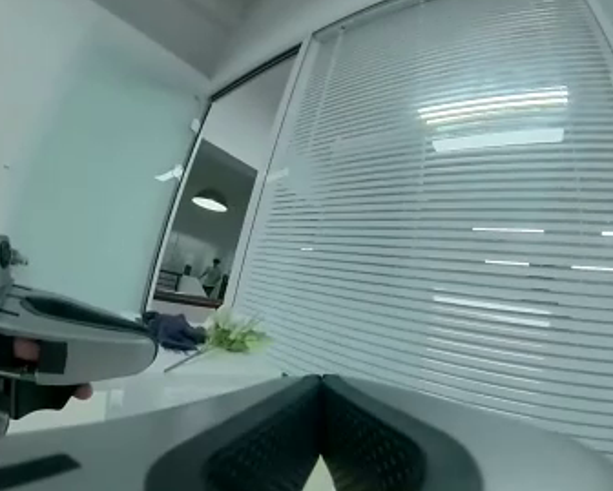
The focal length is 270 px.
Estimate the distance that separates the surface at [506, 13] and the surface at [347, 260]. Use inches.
35.4 in
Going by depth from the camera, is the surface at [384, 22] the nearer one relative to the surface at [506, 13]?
No
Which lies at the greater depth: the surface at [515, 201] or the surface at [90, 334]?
The surface at [515, 201]
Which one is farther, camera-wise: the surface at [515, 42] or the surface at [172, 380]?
The surface at [515, 42]
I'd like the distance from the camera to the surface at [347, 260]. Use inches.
27.7 in
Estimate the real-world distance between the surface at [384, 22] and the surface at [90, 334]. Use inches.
49.7 in
